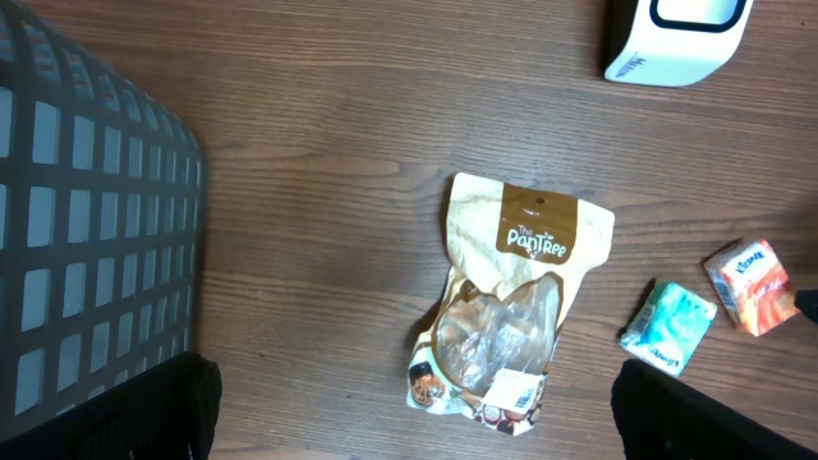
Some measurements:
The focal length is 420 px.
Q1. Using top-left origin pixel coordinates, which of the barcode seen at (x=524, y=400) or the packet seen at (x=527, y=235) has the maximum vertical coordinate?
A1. the barcode

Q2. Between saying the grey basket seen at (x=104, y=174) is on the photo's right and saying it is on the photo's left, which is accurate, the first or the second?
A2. the second

